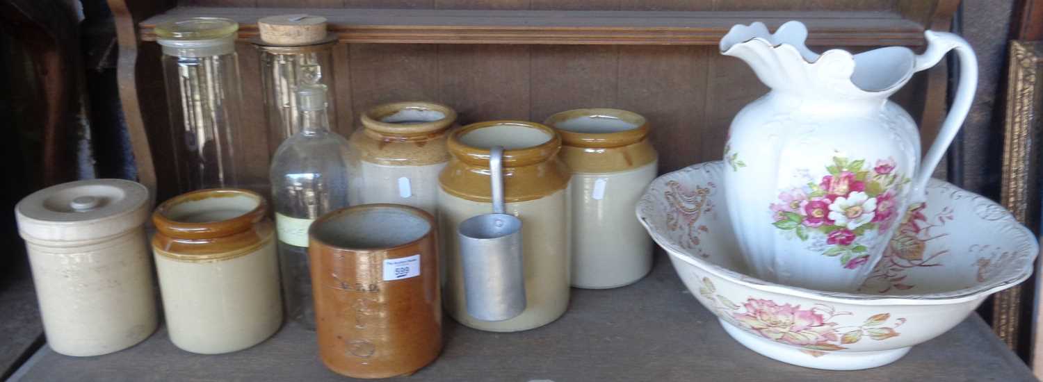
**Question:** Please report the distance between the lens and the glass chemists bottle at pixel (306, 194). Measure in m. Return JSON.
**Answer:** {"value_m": 1.48}

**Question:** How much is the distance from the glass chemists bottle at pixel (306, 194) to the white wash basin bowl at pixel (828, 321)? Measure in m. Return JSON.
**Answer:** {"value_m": 0.60}

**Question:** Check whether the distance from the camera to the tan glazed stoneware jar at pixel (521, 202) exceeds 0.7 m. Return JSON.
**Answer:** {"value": true}

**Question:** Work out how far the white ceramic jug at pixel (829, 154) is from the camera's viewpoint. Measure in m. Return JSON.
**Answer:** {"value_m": 1.29}

